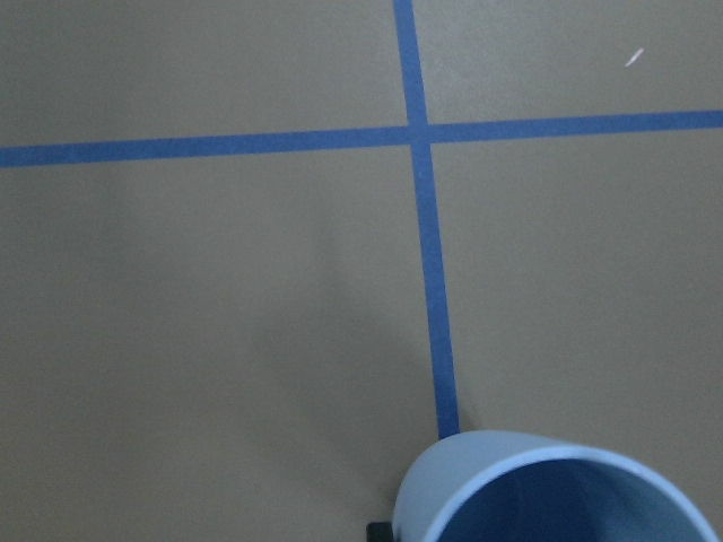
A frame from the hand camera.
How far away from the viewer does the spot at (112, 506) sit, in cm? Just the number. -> 23
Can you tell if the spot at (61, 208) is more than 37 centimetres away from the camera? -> No
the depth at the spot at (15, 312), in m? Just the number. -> 0.24
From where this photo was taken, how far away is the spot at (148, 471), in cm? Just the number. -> 23
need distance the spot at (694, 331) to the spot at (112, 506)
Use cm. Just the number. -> 28
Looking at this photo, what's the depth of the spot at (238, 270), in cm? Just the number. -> 25
